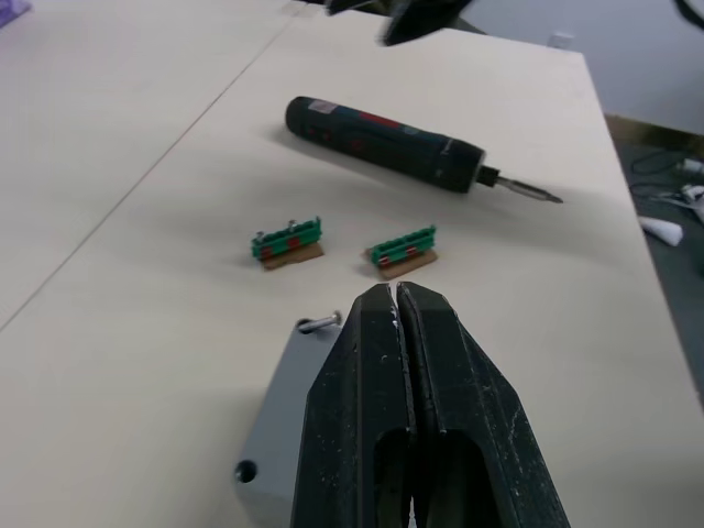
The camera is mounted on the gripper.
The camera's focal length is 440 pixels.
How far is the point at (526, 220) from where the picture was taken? 0.342 metres
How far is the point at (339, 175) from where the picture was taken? 0.358 metres
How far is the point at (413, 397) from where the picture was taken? 0.064 metres
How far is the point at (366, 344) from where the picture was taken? 0.069 metres
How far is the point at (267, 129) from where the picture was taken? 0.398 metres
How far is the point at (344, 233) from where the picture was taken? 0.311 metres
